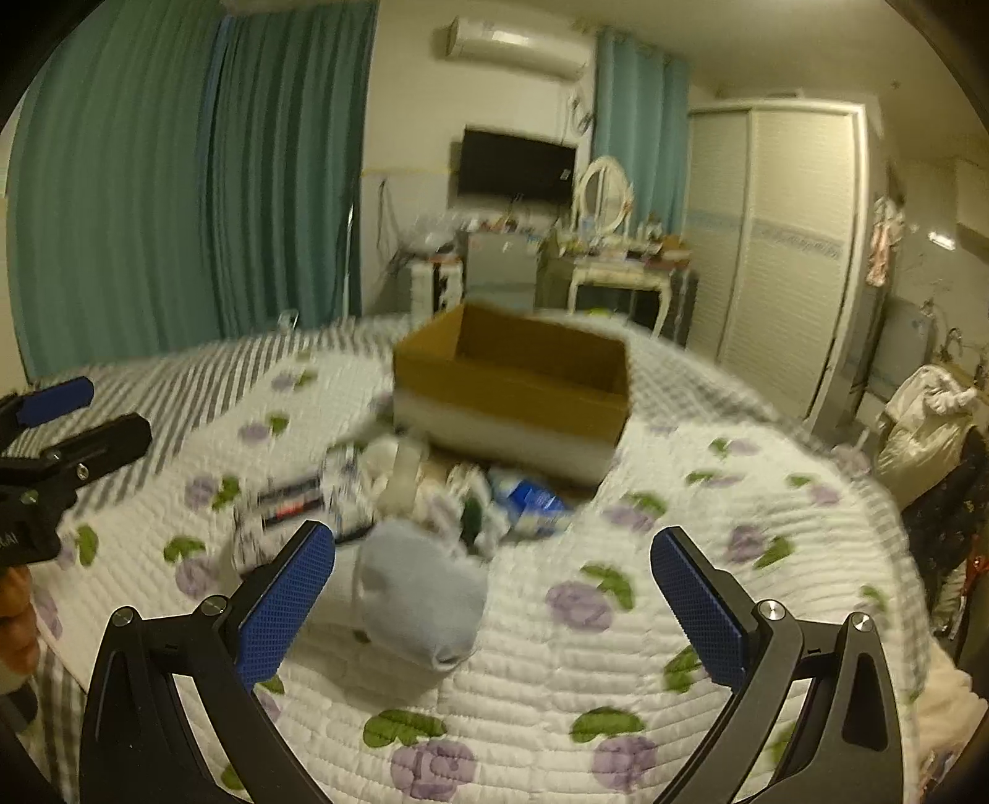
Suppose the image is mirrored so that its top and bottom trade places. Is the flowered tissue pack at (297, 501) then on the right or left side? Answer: left
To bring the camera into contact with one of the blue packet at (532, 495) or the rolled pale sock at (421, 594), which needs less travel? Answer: the rolled pale sock
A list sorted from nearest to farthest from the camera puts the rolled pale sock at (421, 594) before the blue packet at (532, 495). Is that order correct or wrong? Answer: correct
